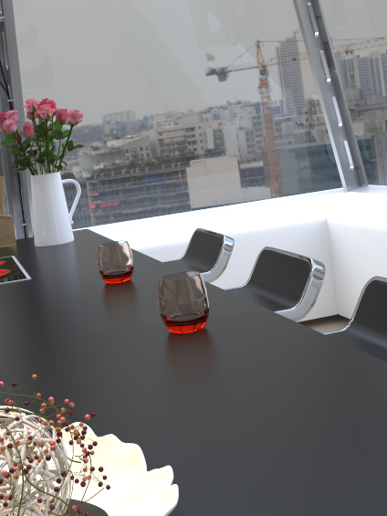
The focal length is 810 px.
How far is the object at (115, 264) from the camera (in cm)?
218.0
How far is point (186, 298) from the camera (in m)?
1.494
